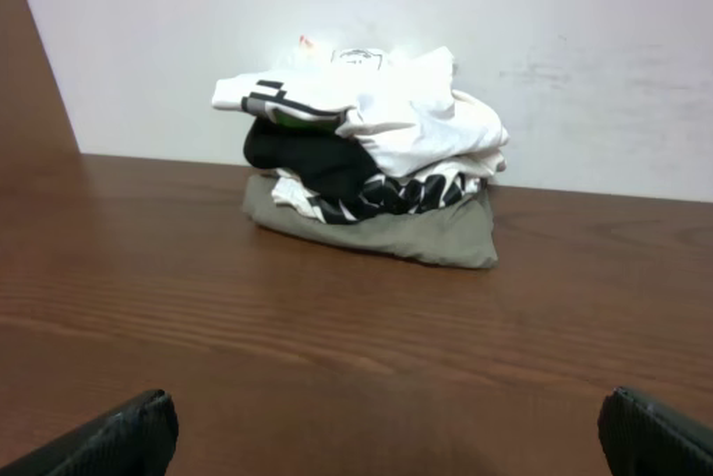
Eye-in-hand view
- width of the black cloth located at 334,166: 2.0 inches
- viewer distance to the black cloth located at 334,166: 16.6 inches
